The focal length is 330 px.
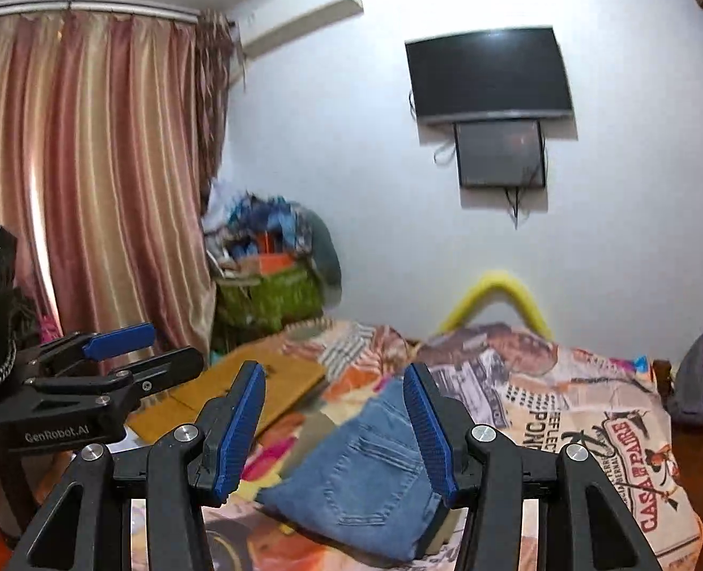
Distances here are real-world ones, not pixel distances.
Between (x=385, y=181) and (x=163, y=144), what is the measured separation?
128.4cm

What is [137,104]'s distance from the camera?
4.488 ft

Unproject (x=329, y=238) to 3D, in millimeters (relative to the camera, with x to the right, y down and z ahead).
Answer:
(-125, -265, 1832)

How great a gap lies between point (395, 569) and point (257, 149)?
221.1cm

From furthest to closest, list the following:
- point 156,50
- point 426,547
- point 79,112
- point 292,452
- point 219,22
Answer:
point 219,22 → point 156,50 → point 79,112 → point 292,452 → point 426,547

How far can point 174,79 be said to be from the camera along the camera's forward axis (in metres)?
1.58

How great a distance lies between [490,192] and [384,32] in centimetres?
102.9

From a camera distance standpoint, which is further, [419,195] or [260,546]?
[419,195]

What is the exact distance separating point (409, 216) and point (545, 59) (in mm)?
1078

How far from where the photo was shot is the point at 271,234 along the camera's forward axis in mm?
1749

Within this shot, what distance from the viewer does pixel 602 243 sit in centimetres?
119.7

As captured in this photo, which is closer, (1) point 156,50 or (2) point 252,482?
(2) point 252,482

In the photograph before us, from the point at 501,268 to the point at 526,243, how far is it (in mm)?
177

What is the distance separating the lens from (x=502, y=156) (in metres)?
1.27

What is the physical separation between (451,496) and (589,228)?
1.61m

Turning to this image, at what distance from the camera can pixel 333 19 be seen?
145.9 centimetres

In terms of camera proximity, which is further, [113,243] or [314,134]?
[314,134]

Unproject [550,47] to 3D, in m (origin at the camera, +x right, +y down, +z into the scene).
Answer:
(0.912, -1.063, 0.984)

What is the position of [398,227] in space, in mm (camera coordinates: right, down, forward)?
(247, -305, 1696)

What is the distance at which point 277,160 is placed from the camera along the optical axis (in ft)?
6.33

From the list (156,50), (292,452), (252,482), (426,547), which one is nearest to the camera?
(426,547)

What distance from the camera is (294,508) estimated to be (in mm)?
380

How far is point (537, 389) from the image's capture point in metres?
0.63
